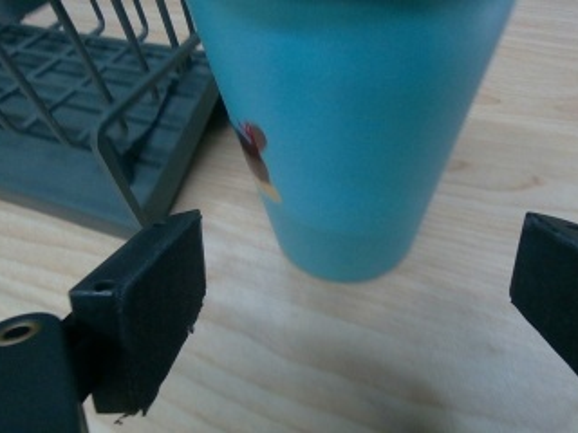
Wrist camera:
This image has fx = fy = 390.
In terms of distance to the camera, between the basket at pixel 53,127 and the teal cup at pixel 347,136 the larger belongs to the basket.
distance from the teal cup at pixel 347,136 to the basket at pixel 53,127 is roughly 141 millimetres
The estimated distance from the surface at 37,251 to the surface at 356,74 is 165 millimetres.
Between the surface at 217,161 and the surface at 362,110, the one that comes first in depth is the surface at 362,110.
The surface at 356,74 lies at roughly 70 millimetres from the camera.
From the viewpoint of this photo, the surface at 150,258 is 71 millimetres away.
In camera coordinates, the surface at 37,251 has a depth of 176 millimetres.
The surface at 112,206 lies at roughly 165 millimetres from the camera.
